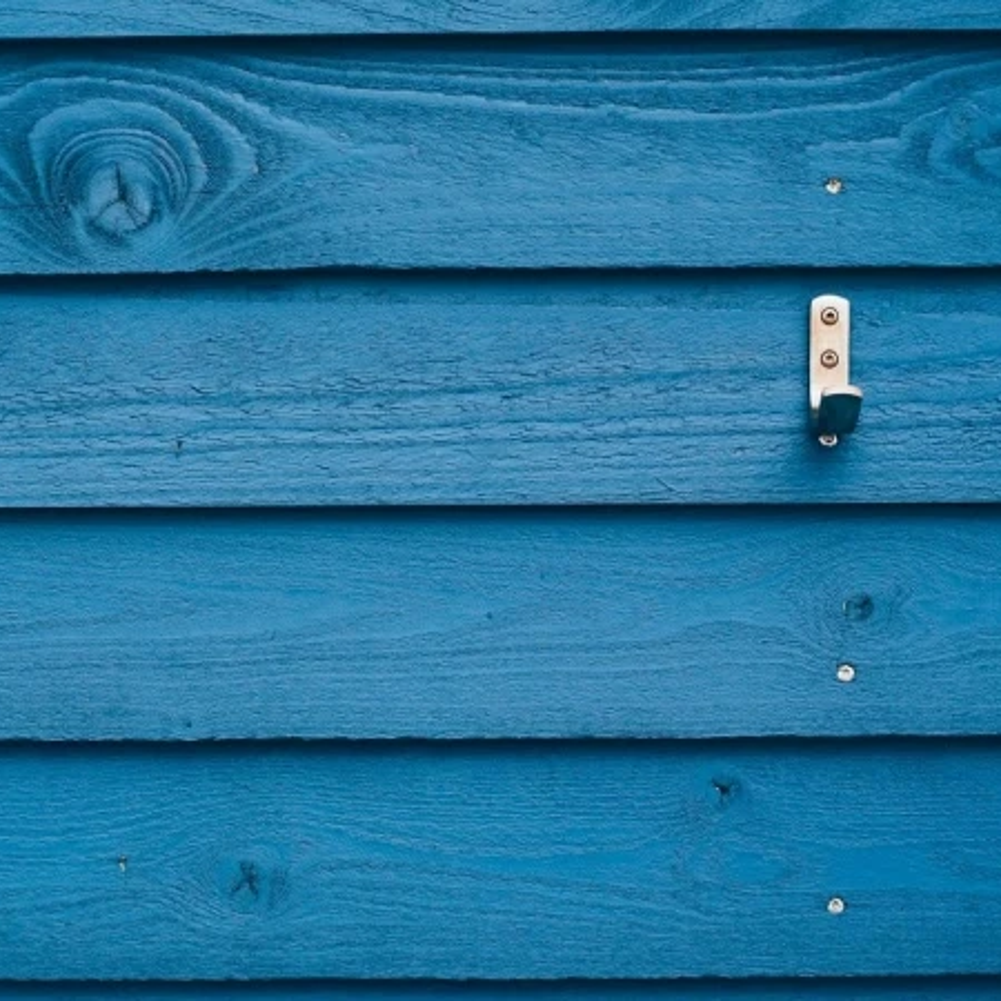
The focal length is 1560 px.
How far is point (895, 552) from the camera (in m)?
0.740
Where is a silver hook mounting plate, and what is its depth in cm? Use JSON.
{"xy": [830, 372], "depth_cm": 73.2}
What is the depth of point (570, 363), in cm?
73.9
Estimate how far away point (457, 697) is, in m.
0.740
